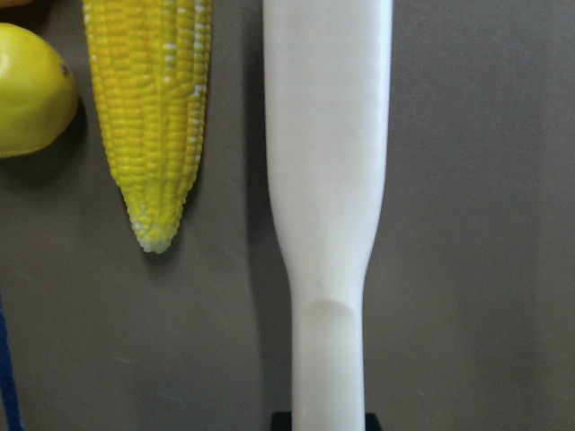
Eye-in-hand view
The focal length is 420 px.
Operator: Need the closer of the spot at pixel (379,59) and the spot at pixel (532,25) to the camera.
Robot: spot at pixel (379,59)
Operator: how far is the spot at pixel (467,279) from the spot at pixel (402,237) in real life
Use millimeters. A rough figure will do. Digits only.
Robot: 41
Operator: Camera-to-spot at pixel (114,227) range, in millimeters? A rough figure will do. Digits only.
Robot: 218
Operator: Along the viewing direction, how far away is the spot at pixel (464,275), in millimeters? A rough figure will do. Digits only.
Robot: 213
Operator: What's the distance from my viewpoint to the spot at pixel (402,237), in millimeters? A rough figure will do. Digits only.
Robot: 211
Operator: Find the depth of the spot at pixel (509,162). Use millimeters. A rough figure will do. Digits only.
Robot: 202
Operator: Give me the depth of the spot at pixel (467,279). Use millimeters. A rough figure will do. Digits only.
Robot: 213
